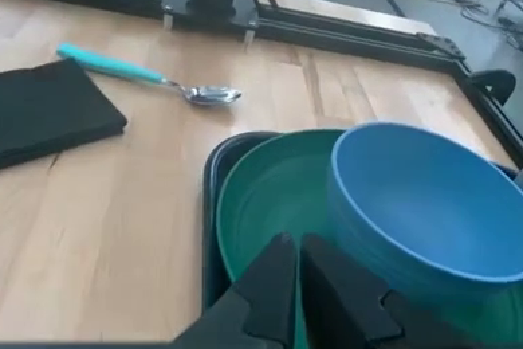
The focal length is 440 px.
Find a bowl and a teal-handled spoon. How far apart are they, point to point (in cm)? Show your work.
Bowl: pixel (435, 219), depth: about 35.5 cm
Teal-handled spoon: pixel (201, 94), depth: about 44.5 cm
Difference in the image plane: about 23.5 cm
Depth difference = 44.5 - 35.5 = 9.0 cm
Distance = sqrt(difference in the image plane^2 + depth difference^2) = sqrt(23.5^2 + 9.0^2) = 25.2 cm
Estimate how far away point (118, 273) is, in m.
0.29
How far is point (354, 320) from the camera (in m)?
0.07
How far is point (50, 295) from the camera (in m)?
0.27
